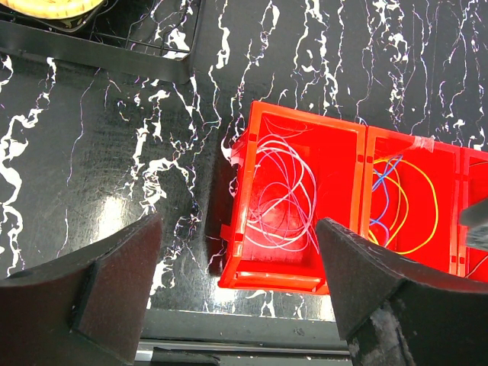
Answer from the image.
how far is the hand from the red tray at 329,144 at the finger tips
About 218 mm straight-line.
